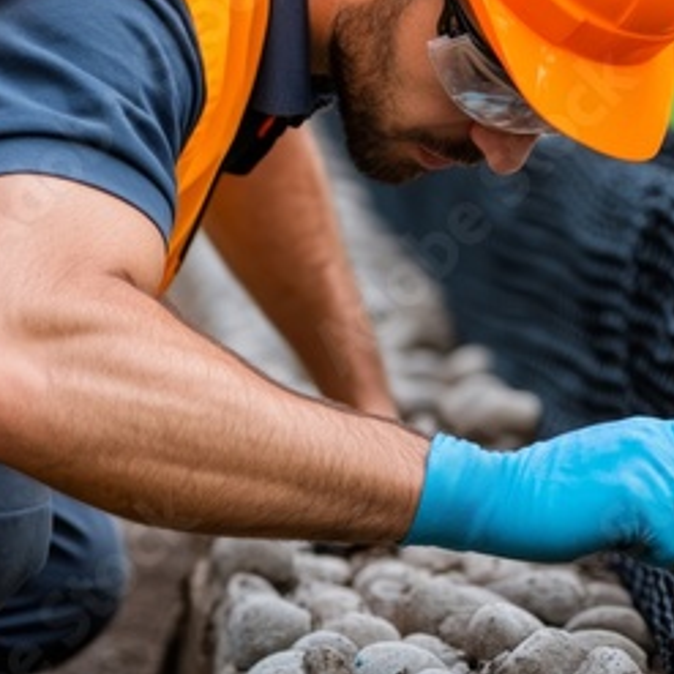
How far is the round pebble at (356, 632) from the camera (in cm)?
296.3
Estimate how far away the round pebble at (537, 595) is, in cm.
309.8
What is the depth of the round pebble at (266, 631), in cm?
298.0
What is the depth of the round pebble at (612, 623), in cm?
292.8
